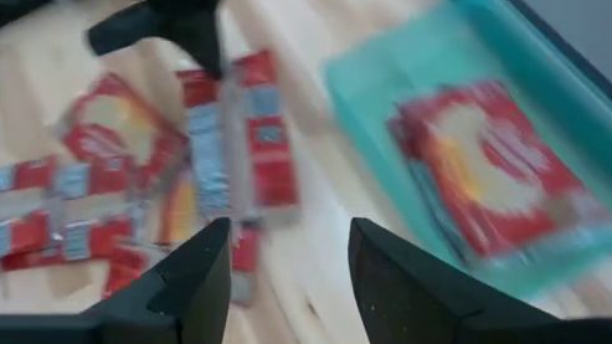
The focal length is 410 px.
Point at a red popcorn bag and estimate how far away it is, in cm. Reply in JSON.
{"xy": [515, 198], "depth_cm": 32.3}
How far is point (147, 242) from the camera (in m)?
0.412
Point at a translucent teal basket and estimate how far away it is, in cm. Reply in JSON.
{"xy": [471, 41], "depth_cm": 43.1}
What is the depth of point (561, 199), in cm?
31.5
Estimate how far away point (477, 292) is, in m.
0.067
